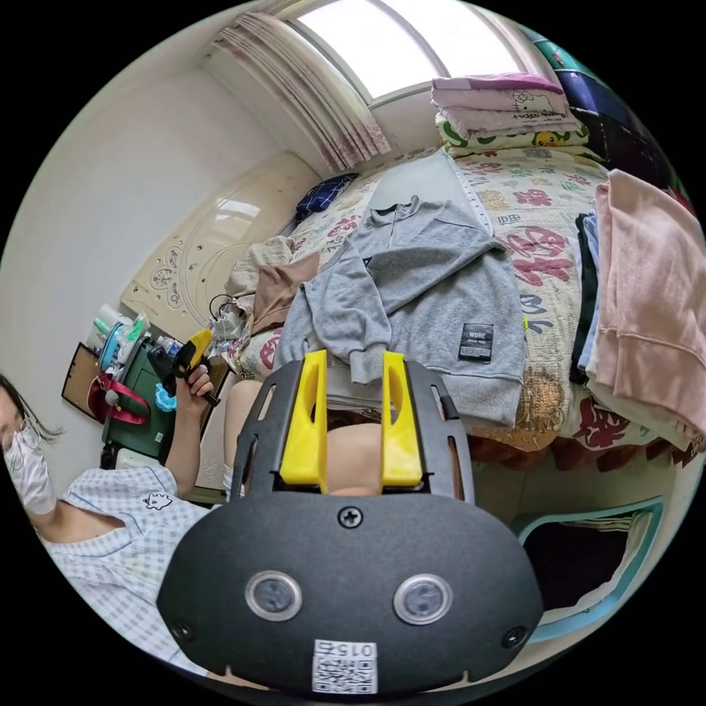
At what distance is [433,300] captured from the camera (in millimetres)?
449

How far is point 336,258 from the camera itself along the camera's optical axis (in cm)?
83.0

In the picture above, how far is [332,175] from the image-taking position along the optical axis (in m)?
1.755

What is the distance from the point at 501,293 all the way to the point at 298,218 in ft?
6.198

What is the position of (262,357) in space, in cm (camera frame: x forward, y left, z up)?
(74.0, 34.0, 0.1)

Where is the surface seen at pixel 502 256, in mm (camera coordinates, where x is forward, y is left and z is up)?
(399, -373, 250)

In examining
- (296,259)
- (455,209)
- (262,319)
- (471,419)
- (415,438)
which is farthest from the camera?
(296,259)

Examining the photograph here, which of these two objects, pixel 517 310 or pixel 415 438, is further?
pixel 517 310

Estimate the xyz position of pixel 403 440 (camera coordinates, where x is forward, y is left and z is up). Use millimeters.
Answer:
(70, -18, -30)

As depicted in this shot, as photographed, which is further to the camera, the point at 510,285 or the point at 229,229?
the point at 229,229

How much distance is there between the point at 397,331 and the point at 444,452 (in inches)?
16.20

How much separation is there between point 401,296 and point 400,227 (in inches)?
15.45

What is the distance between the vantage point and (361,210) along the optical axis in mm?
1031

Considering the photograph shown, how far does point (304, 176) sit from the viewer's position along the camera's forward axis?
174.4 cm

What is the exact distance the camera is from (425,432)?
0.072 meters

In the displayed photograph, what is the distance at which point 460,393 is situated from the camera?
33.2cm

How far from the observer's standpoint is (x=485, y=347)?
1.133 ft

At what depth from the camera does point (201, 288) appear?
1.159 m

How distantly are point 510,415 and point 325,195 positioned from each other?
2025 mm

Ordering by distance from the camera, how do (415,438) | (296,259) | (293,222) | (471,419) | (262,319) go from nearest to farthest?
(415,438) < (471,419) < (262,319) < (296,259) < (293,222)

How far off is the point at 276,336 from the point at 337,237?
63.1 centimetres

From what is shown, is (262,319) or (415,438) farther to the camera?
(262,319)

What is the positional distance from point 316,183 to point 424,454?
2.711 m
